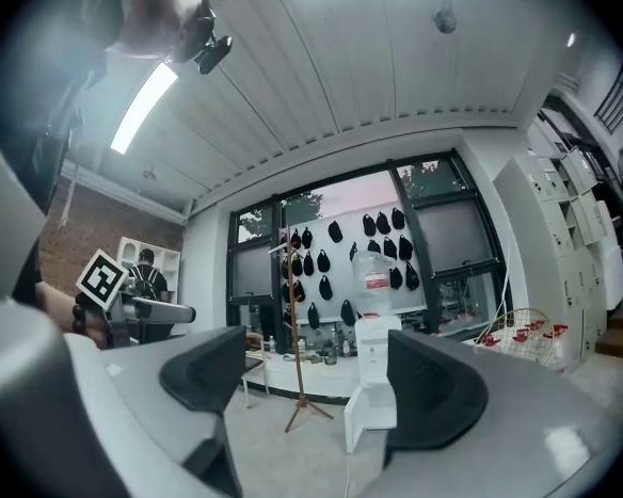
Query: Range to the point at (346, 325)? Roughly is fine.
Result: approx. 1.64 metres
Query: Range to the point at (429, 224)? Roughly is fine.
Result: approx. 1.51 metres
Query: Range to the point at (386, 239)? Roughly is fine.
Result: approx. 1.68 metres
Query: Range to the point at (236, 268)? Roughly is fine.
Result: approx. 2.38 metres
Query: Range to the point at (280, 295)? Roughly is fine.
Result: approx. 1.95 metres
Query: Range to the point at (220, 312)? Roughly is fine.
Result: approx. 2.10 metres
